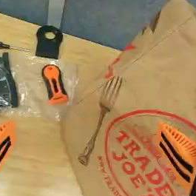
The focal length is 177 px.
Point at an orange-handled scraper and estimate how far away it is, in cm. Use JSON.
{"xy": [55, 84], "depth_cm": 45.9}
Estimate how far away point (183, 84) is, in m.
0.223
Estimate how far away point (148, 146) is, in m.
0.272
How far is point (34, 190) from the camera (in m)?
0.371
